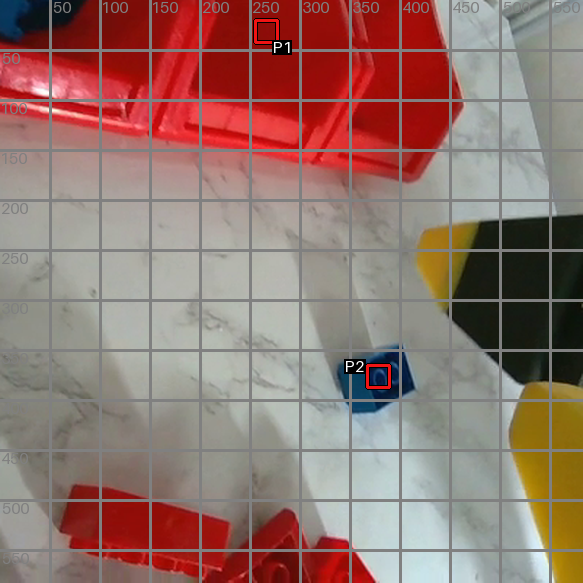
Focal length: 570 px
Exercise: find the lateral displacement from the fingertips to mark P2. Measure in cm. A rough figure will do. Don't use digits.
right: ten centimetres
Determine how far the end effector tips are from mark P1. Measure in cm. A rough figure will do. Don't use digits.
thirty-three centimetres
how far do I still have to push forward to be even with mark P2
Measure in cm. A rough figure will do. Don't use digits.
twenty centimetres
